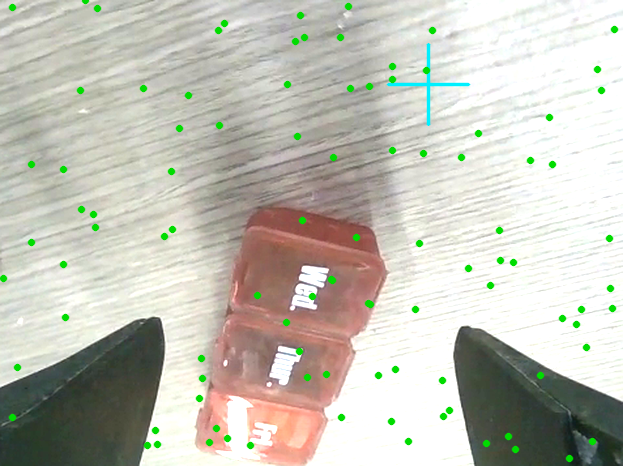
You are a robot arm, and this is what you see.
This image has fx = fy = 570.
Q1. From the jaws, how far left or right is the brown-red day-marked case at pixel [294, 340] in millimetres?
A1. 3 mm left, roughly.

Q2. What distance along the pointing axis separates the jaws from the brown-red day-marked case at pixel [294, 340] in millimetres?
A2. Looks like 7 mm.

